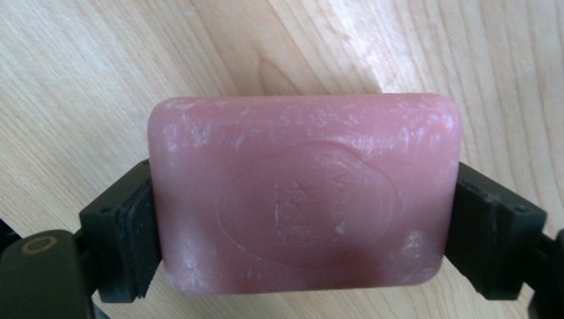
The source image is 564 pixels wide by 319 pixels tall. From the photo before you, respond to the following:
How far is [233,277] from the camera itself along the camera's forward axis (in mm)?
72

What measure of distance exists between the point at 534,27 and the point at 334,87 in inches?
2.72

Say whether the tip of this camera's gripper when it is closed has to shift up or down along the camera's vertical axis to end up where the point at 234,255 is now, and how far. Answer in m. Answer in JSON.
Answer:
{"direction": "down", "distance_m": 0.017}

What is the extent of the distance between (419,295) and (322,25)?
0.130m

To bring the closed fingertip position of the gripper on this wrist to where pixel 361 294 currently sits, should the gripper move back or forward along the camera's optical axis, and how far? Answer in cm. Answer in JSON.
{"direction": "forward", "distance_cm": 2.6}

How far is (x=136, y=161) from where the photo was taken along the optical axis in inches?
4.46

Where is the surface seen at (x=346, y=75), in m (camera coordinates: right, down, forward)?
(0.023, -0.030, 0.102)

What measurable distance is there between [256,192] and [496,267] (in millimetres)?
56

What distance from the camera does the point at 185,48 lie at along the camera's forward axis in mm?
99

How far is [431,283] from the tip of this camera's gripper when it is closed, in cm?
8.5

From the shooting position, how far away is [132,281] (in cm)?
6.4

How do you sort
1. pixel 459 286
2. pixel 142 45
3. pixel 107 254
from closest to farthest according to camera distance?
pixel 107 254 < pixel 142 45 < pixel 459 286

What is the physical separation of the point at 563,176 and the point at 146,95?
6.57 inches

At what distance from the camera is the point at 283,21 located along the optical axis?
0.096 meters

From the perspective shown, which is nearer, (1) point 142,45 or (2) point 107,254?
(2) point 107,254

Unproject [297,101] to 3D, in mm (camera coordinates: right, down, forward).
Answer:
(3, -13, 64)

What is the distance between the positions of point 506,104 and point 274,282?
4.15 inches

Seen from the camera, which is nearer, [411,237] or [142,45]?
[411,237]

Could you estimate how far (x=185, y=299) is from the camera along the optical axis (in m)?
0.138

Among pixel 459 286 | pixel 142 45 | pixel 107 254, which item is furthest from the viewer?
pixel 459 286

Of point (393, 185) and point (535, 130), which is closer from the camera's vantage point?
point (393, 185)

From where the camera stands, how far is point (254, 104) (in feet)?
0.208

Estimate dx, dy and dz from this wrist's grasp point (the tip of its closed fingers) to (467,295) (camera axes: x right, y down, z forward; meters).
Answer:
(0.081, 0.060, 0.027)

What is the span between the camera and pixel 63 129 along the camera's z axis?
0.109m

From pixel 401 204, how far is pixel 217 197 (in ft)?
0.141

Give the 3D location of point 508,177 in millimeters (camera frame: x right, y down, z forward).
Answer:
(93, 8, 118)

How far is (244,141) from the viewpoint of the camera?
62 mm
